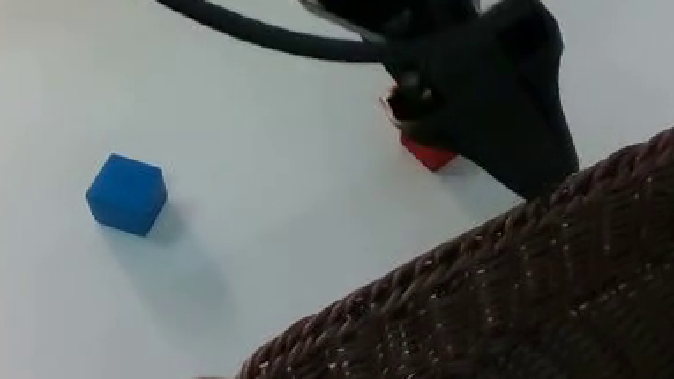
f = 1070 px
How far back from the lens is the basket? Report lengths in centimeters.
approx. 47.0 centimeters
Tell me the width of the small blue block in the real world. Report lengths in centimeters.
approx. 3.8 centimeters
